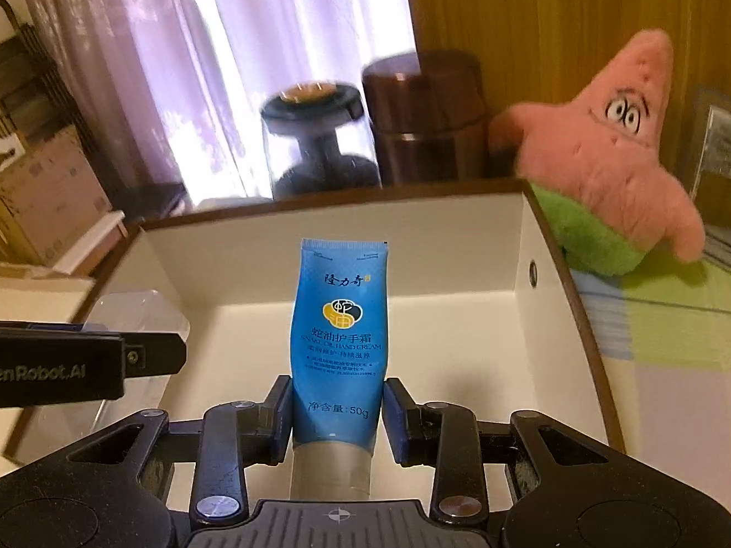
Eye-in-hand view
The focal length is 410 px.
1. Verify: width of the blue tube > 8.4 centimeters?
no
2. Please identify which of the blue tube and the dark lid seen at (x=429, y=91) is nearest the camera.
the blue tube
